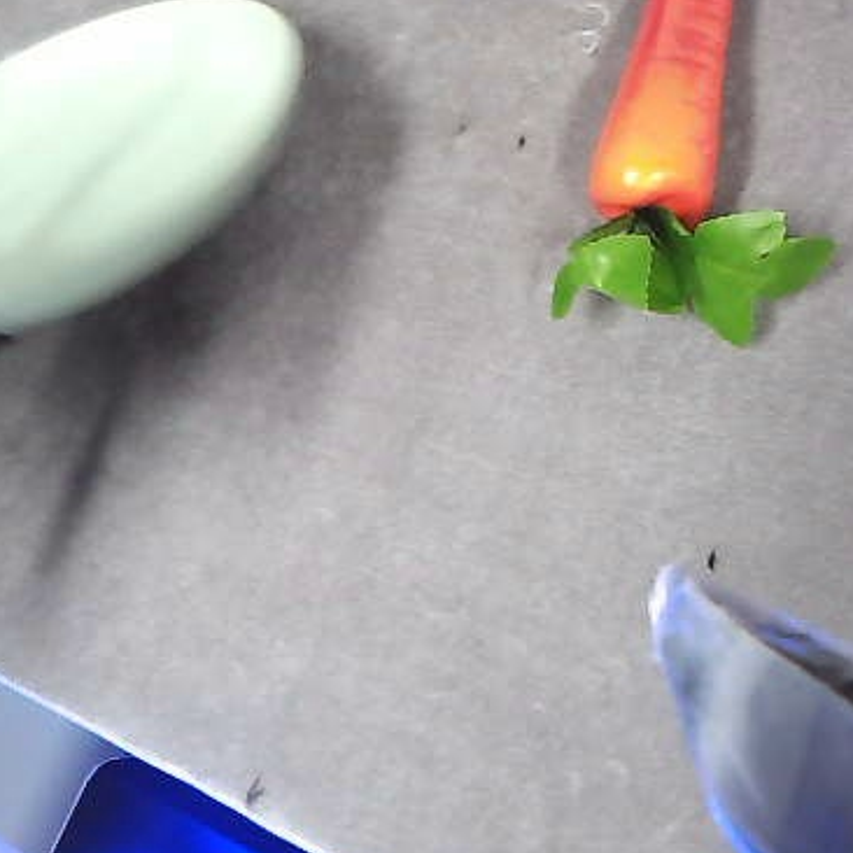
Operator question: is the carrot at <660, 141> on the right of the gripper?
yes
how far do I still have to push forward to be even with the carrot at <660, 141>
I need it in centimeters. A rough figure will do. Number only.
23
